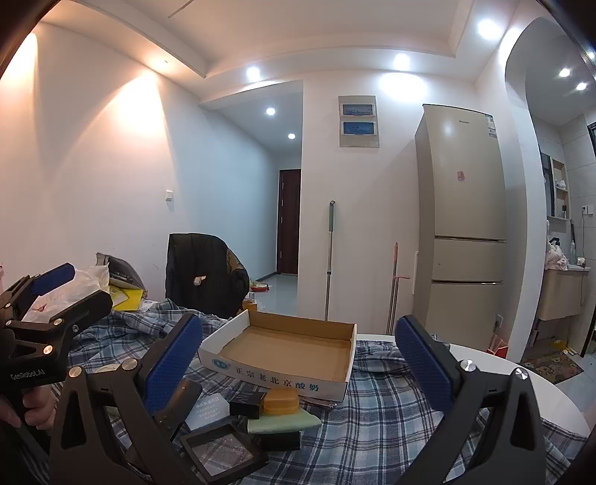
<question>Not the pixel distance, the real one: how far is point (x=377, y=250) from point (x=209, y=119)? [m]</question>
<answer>Around 2.41 meters, point to point.</answer>
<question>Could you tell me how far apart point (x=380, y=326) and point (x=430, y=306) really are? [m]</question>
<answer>I get 0.61 meters.</answer>
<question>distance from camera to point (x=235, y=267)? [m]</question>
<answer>1.60 meters from the camera.</answer>
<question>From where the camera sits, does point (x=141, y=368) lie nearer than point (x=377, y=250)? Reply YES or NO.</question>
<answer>YES</answer>
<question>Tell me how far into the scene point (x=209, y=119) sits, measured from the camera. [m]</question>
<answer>Approximately 2.35 meters.</answer>
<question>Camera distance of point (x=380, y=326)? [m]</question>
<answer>Somewhere near 1.66 meters.</answer>
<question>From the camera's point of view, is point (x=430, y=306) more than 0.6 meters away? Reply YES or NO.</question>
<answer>YES</answer>
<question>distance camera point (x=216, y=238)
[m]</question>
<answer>The camera is 1.61 meters from point (x=216, y=238).</answer>
